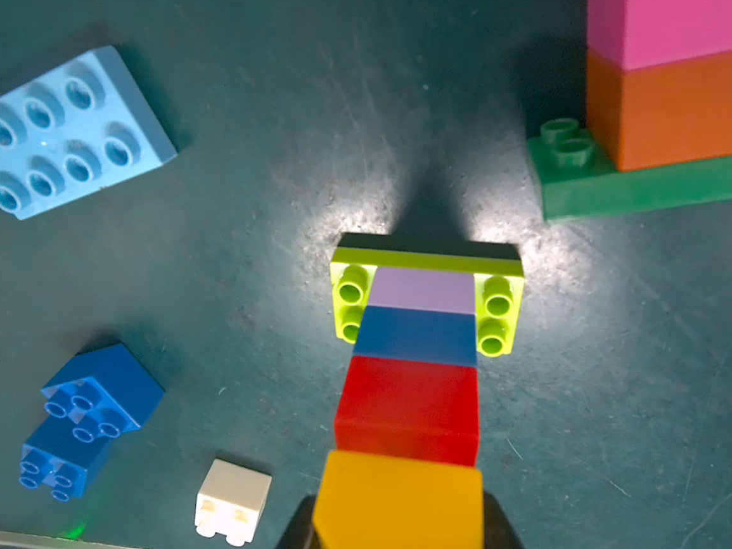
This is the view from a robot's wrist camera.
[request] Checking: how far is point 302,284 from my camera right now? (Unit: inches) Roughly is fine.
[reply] approximately 6 in
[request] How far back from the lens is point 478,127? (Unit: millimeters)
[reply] approximately 108 mm
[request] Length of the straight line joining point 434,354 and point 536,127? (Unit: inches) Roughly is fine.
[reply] approximately 2 in
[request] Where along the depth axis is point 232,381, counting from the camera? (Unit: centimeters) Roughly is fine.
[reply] approximately 18 cm
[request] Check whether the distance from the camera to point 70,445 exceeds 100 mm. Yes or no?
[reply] yes
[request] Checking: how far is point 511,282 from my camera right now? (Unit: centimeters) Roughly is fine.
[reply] approximately 12 cm
